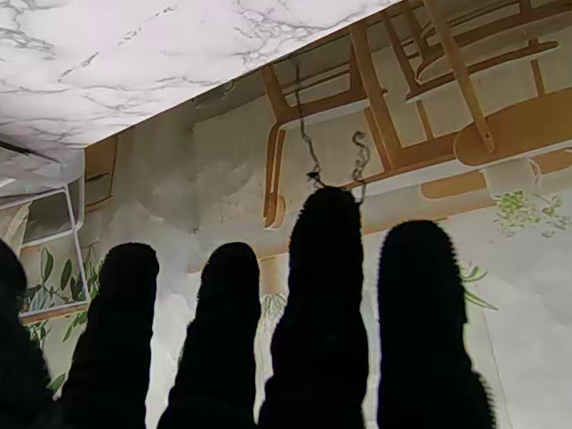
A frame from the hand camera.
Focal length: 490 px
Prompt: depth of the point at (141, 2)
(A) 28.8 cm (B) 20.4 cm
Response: A

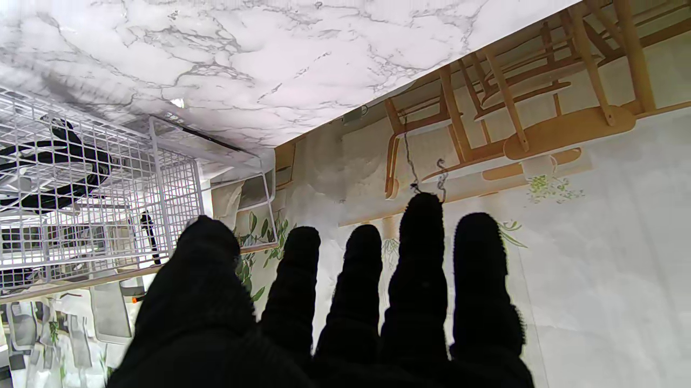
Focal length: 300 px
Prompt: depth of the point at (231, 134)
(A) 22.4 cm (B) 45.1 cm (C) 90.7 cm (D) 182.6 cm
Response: B

